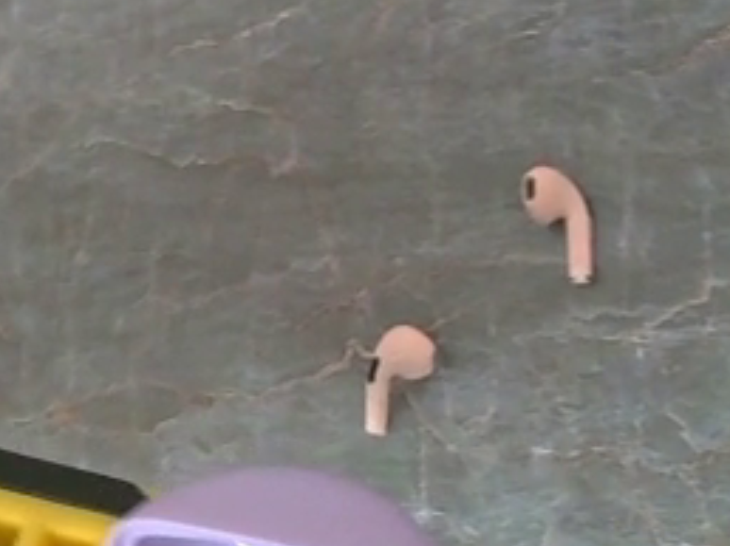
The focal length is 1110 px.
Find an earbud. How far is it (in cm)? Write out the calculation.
Pixel: (553, 196)
Edges: (533, 168), (592, 261)
Size in pixels = sqrt((592 - 533)**2 + (261 - 168)**2) = 110 px
True size ~ 2.9 cm
Depth = focal length * true size / size in pixels = 1110 * 2.9 / 110 = 29.3 cm
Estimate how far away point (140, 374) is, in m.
0.377
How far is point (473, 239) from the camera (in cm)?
31.7
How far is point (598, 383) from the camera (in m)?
0.288
